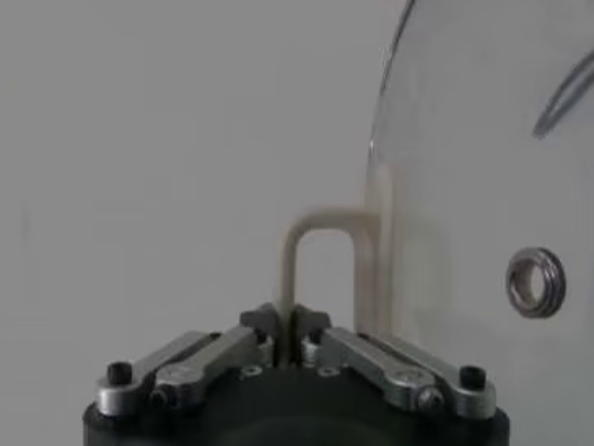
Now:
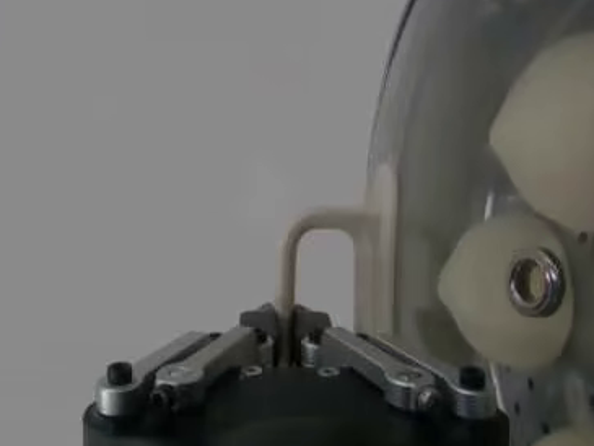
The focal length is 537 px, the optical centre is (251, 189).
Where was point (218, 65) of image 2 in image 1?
out of view
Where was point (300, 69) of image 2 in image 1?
out of view
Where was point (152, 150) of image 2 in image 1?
out of view
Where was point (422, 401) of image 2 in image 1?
on the gripper
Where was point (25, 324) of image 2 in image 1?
[98, 22]
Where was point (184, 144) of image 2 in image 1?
out of view
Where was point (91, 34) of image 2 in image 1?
out of view
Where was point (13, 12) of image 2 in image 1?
out of view
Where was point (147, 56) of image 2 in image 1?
out of view
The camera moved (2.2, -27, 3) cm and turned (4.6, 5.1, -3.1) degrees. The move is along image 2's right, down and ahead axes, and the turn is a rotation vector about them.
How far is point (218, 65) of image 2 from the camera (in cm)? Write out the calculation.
Match in image 1: out of view, so can't triangulate
Estimated depth ≈ 54.6 cm
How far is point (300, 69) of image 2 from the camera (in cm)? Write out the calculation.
Match in image 1: out of view, so can't triangulate
Estimated depth ≈ 55.0 cm
